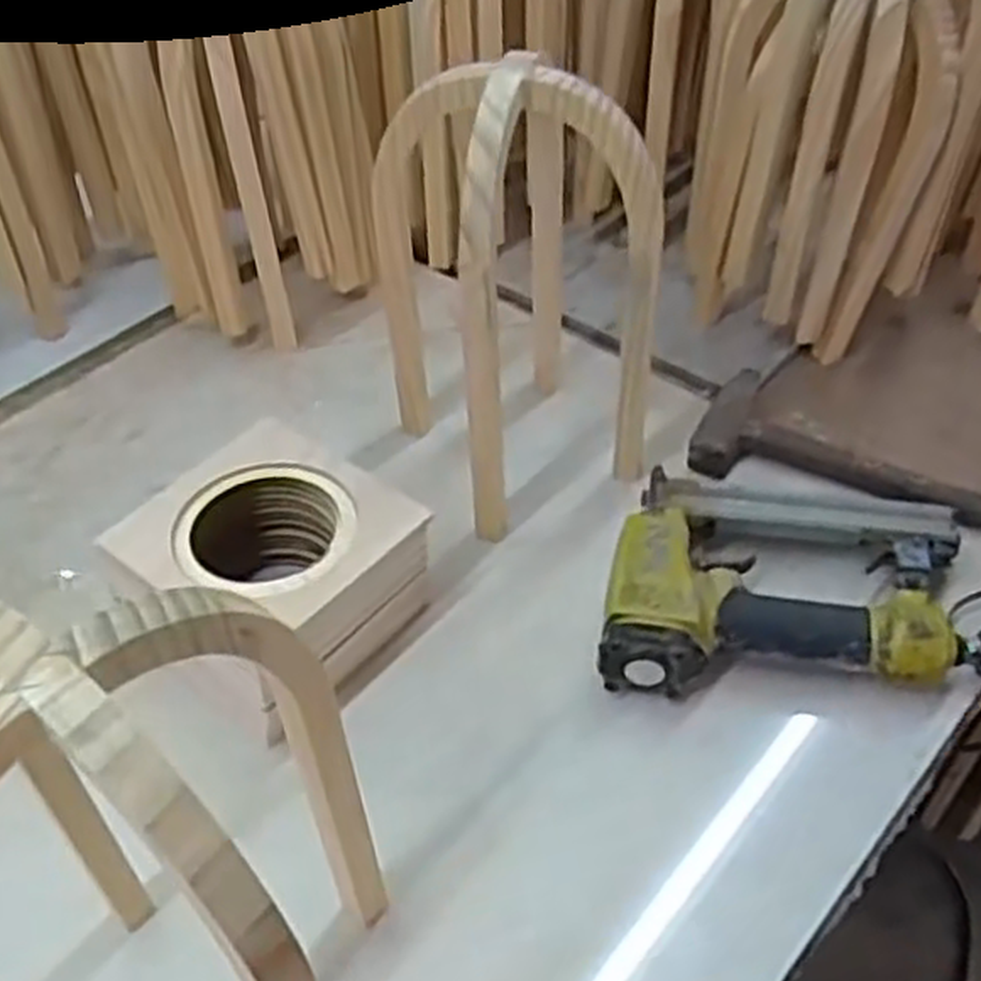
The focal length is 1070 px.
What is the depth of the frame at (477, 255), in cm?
60.6
